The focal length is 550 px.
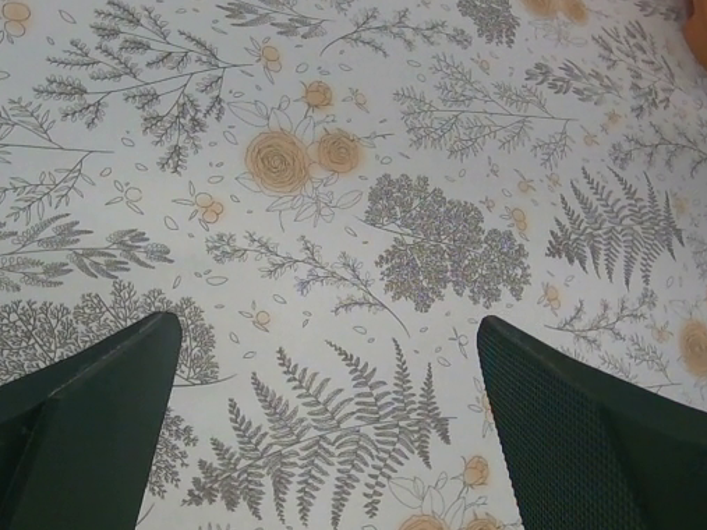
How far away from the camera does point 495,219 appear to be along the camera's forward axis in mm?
383

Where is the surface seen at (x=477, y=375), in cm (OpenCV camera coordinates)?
(7.8, 7.0, 34.8)

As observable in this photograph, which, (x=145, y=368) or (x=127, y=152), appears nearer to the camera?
(x=145, y=368)

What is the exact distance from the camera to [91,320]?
0.259 meters

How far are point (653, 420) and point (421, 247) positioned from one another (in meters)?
0.274

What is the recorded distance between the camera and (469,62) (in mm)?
406

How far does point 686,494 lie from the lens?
64 millimetres

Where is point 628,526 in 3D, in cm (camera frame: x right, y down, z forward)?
(3.7, 3.6, 7.6)

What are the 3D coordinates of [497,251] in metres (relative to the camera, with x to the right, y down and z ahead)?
(0.098, -0.009, 0.378)

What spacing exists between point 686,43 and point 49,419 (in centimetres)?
63.2

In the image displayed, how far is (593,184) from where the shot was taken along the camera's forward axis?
0.434 m

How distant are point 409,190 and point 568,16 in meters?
0.246

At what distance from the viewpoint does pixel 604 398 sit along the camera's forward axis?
0.089 m

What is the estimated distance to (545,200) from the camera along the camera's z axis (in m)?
0.408

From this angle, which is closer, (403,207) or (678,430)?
(678,430)

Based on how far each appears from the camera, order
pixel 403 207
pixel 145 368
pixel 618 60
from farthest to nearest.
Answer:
pixel 618 60, pixel 403 207, pixel 145 368

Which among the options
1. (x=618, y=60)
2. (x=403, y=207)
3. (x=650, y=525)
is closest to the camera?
(x=650, y=525)

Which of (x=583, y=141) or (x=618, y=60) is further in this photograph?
(x=618, y=60)

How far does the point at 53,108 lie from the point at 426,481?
288 millimetres

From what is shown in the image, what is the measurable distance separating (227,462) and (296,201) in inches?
5.82

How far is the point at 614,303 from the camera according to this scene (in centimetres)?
41.5

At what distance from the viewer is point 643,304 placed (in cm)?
42.9

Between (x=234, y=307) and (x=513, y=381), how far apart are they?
197mm
